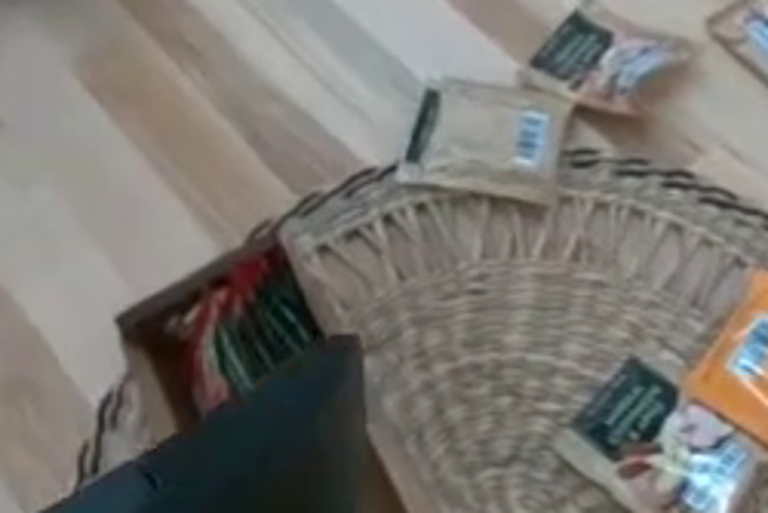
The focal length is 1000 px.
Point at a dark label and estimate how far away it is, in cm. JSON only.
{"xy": [619, 422], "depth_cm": 41.5}
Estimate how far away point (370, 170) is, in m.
0.49
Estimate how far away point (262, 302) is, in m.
0.38
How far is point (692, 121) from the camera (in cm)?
49.4
